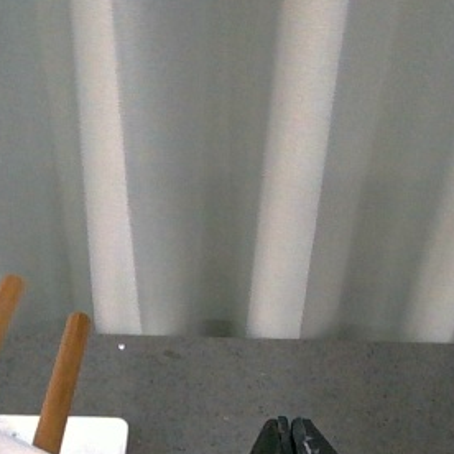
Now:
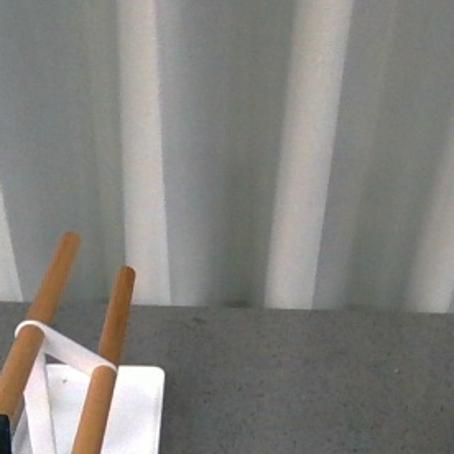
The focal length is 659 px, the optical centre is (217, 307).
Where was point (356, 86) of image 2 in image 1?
[351, 94]
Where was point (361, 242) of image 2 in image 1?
[355, 265]
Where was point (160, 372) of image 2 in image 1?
[123, 424]
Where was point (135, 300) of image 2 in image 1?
[100, 329]
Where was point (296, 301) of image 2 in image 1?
[283, 329]
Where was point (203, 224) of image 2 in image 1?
[176, 247]
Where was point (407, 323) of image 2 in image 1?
[405, 356]
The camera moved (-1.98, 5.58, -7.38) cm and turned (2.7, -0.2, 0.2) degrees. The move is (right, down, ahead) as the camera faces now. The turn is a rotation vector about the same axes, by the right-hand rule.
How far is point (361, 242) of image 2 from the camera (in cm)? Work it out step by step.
Match in image 1: (355, 265)
Lens distortion: small
Corrected for the turn = (355, 265) rotated by (-2.7, 0.2, -0.2) degrees = (357, 296)
Shift in y = 296 - 242 = 54 px
Pixels from centre = 296 - 307 = -11 px
Depth = (focal length · move down - pixels from centre · move ahead) / shift = (659 · 5.58 - (-11) · (-7.38)) / 54 = (3677.22 - 81.18) / 54 = 3596.04 / 54 = 66.6 cm
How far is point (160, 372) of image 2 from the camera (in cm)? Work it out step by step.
Match in image 1: (123, 424)
Lens distortion: small
Corrected for the turn = (123, 424) rotated by (-2.7, 0.2, -0.2) degrees = (125, 457)
Shift in y = 457 - 372 = 85 px
Pixels from centre = 457 - 307 = 150 px
Depth = (focal length · move down - pixels from centre · move ahead) / shift = (659 · 5.58 - 150 · (-7.38)) / 85 = (3677.22 - (-1107)) / 85 = 4784.22 / 85 = 56.3 cm
